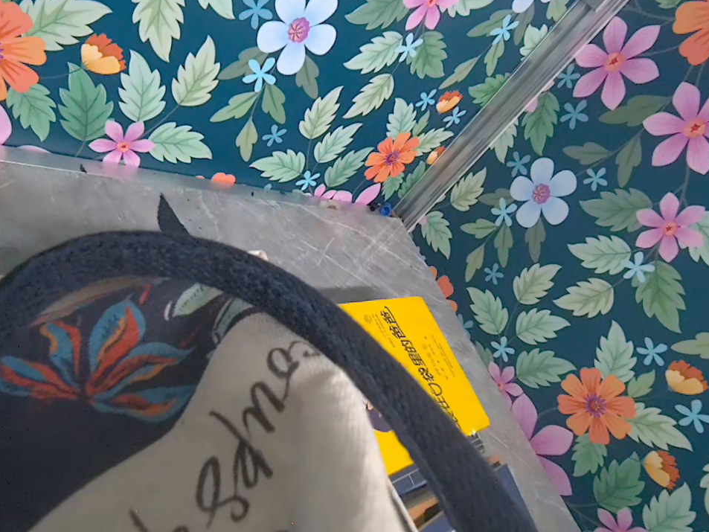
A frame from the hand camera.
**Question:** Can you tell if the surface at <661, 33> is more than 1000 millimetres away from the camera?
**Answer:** no

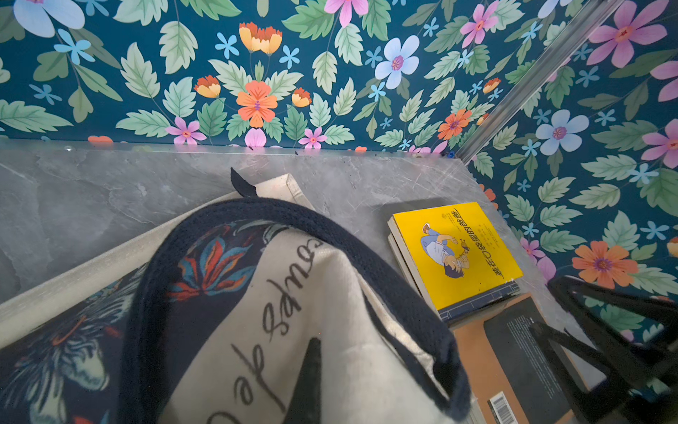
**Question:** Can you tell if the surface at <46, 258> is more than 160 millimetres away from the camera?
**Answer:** yes

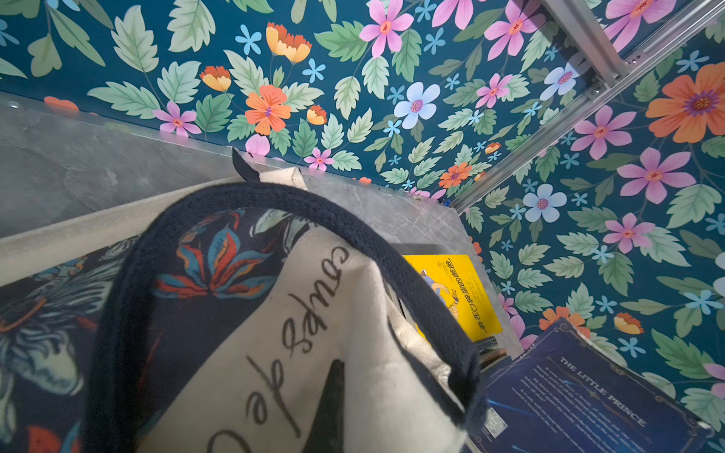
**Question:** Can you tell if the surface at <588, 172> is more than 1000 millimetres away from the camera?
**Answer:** no

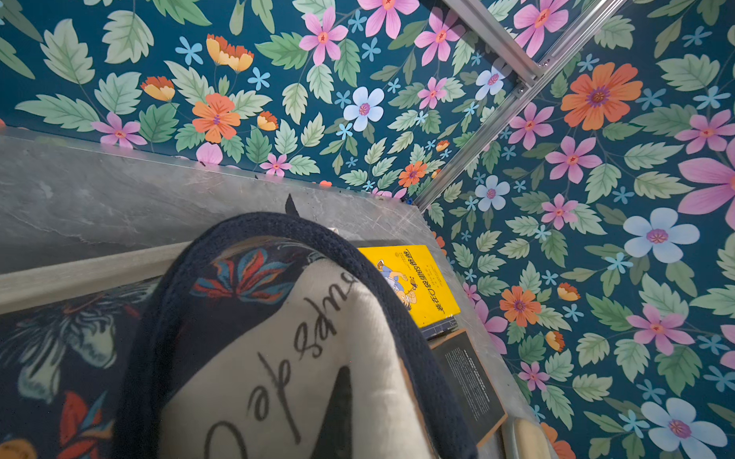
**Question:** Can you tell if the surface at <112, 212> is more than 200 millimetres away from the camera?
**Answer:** yes

